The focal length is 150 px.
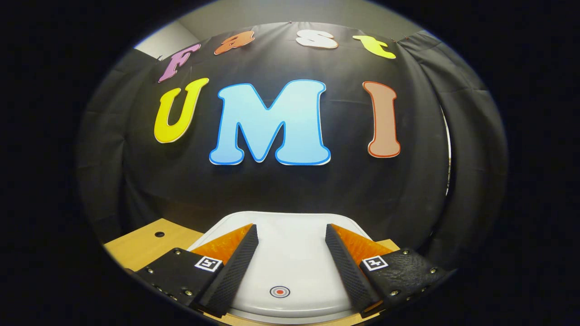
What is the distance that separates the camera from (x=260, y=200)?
1.321 feet

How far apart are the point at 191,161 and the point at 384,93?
2.315 ft

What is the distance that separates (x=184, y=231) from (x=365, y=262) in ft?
2.279

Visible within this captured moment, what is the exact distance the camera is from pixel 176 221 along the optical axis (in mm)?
451

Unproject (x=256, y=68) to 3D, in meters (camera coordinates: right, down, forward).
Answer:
(-0.121, -0.388, 0.374)

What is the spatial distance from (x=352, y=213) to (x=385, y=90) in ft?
1.629

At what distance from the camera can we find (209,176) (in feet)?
1.323

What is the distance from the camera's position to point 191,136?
0.394 meters

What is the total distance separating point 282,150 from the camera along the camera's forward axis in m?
0.365

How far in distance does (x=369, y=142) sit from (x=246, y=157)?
0.360m

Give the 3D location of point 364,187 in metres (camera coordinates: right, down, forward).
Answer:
(0.228, 0.072, 0.406)

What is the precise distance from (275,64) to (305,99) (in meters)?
0.209

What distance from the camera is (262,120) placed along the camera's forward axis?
364 millimetres

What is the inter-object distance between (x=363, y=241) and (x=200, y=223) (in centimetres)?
57.5

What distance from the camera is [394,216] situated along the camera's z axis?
1.404ft

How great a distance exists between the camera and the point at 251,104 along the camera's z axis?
0.366 metres

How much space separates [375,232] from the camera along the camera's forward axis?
0.441 m

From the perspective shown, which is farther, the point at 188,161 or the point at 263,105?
the point at 188,161

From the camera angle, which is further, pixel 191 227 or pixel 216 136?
pixel 191 227

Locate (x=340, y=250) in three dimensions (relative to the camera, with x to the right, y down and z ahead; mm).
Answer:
(41, 79, 97)
